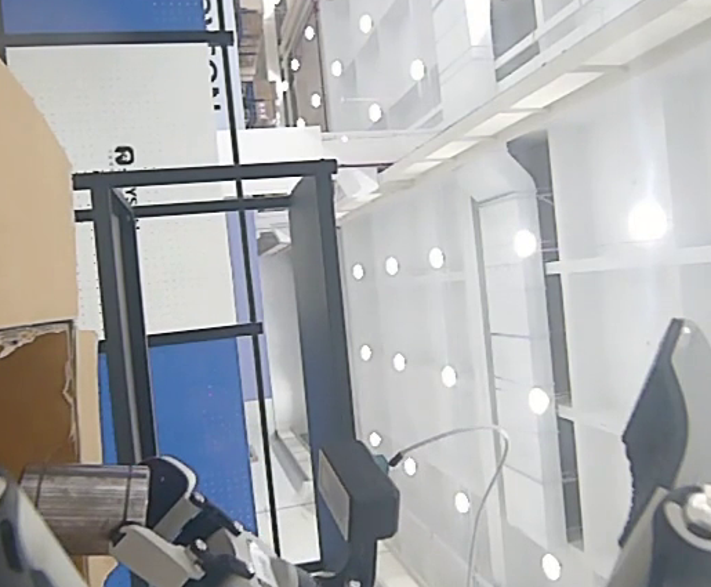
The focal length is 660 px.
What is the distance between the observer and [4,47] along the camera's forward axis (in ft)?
9.752

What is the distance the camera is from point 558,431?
16.532 ft

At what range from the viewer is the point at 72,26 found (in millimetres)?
3046

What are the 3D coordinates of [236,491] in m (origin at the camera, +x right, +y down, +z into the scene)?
(-0.595, 0.989, 3.284)

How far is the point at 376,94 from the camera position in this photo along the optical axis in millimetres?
5926

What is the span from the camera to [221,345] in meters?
3.247

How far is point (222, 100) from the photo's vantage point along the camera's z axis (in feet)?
10.675

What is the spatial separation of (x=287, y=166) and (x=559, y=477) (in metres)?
4.552

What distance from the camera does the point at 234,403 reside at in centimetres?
327.4

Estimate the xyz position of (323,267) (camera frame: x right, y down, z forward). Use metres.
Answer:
(-0.051, -0.042, 1.068)

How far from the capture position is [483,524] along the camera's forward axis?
17.999ft

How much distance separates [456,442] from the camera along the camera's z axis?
18.982ft

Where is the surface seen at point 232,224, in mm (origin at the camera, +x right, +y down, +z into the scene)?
(-616, -345, 3309)
